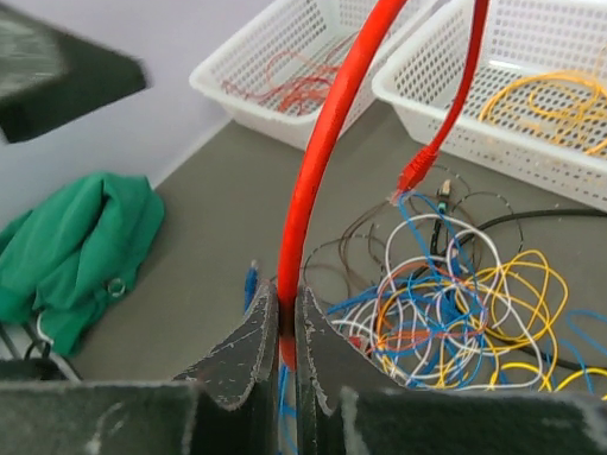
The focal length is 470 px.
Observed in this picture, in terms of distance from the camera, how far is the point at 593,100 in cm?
60.1

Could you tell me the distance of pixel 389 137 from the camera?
66.9 centimetres

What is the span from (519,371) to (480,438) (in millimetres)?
462

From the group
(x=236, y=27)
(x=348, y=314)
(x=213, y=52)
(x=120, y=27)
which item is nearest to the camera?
(x=348, y=314)

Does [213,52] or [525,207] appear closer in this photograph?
[525,207]

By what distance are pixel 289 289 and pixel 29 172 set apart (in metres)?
0.67

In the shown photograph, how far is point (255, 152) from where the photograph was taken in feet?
2.38

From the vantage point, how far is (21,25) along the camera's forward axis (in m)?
0.12

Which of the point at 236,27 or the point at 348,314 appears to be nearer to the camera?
the point at 348,314

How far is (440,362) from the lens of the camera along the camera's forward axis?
45.2cm

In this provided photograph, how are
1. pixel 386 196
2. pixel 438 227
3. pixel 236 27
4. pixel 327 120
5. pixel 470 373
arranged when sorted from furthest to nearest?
pixel 236 27 → pixel 386 196 → pixel 438 227 → pixel 470 373 → pixel 327 120

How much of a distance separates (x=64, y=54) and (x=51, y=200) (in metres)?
0.58

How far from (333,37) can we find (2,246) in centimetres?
64.3

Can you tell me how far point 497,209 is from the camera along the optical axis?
54.9 cm

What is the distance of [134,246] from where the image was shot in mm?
626

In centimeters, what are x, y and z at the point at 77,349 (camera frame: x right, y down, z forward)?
(-28.9, 15.7, 58.9)

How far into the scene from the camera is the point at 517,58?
2.215 ft

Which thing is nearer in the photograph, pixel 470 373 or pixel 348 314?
pixel 470 373

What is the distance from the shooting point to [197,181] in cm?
72.2

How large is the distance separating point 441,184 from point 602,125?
0.21 meters

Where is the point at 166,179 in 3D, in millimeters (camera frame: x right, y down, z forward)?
(-219, -76, 745)

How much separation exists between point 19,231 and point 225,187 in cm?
28.6

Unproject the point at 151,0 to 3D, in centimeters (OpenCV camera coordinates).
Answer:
(-22.5, -33.7, 68.8)
